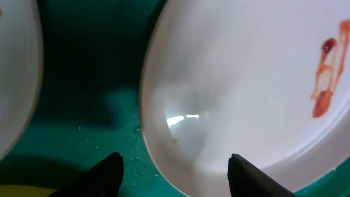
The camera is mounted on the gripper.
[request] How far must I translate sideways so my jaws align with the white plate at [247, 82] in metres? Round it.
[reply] I'd say 0.05 m to the right.
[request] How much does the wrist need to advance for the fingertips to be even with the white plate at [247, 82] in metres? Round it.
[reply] Something like 0.04 m.
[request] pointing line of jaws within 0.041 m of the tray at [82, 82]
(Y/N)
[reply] N
